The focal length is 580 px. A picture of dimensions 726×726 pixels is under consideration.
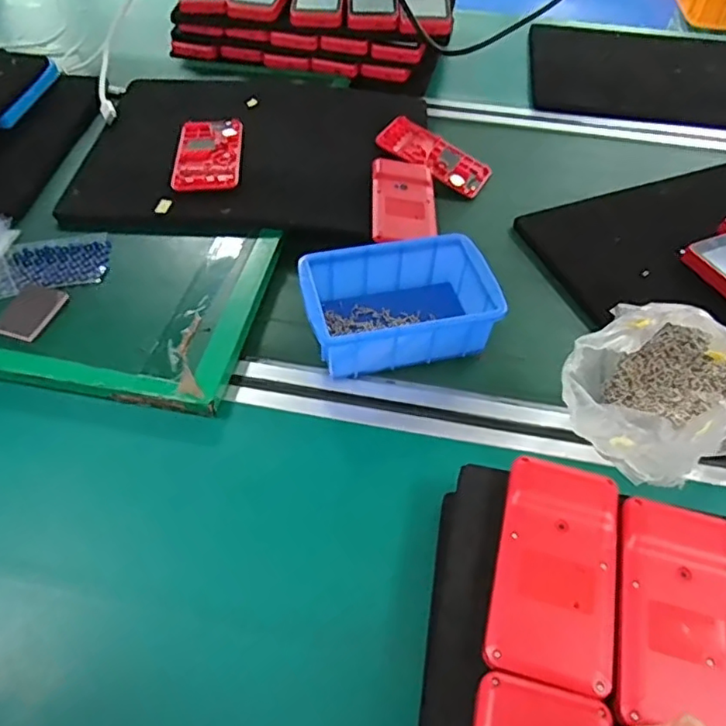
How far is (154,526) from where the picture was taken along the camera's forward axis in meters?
0.399

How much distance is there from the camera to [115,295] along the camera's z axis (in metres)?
0.491

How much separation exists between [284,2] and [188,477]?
0.615 meters

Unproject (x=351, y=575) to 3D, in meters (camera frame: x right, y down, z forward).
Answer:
(-0.007, 0.137, 0.374)

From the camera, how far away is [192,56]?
2.568 feet

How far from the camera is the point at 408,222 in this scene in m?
0.544

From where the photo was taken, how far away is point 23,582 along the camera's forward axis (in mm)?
376

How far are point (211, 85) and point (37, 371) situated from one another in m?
0.416

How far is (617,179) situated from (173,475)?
54.4cm

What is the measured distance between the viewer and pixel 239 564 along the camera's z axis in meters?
0.385

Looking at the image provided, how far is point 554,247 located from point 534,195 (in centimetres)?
9.5

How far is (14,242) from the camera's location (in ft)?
1.694

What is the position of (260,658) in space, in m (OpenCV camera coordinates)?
(-0.063, 0.181, 0.355)

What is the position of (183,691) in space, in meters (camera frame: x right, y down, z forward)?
(-0.107, 0.195, 0.345)

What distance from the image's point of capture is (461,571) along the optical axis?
1.073 ft

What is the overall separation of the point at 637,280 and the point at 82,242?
0.502m

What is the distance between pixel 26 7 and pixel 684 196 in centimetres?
99.1

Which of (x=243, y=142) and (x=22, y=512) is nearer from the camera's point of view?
(x=22, y=512)

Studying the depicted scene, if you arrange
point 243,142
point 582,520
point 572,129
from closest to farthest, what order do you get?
point 582,520 < point 243,142 < point 572,129

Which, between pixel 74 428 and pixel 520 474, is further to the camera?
pixel 74 428

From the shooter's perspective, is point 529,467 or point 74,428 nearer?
point 529,467

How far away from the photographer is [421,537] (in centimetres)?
37.8

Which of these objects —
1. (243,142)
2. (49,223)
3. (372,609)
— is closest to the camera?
(372,609)
